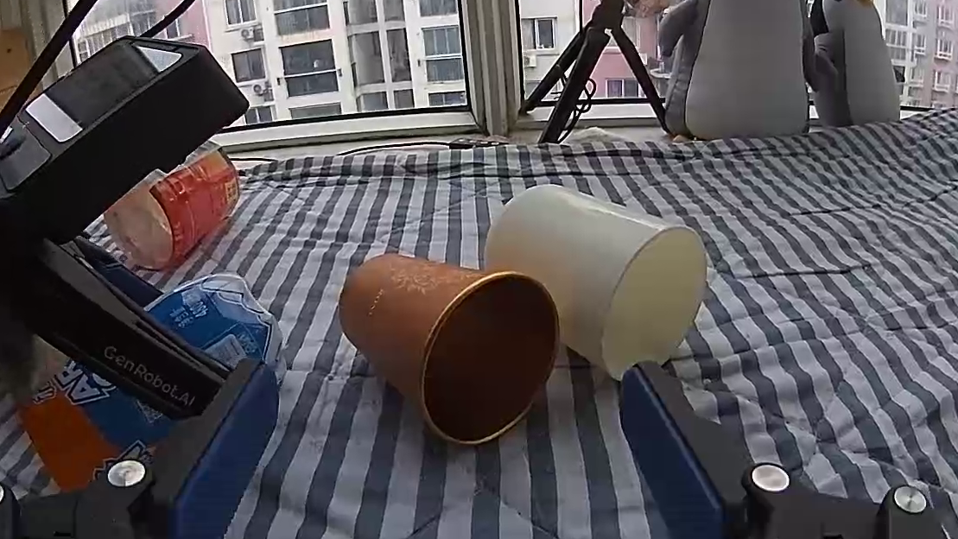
Determine the physical width of the white cup at (x=618, y=273). (Unit: centimeters) No need to be exact.
Answer:
6 centimetres.
closer one? the white cup at (x=618, y=273) / the tripod
Answer:
The white cup.
How far from the camera would you say the brown paper cup at (x=466, y=343) is (centimeters)? No need to be exact.
Answer:
24 centimetres.
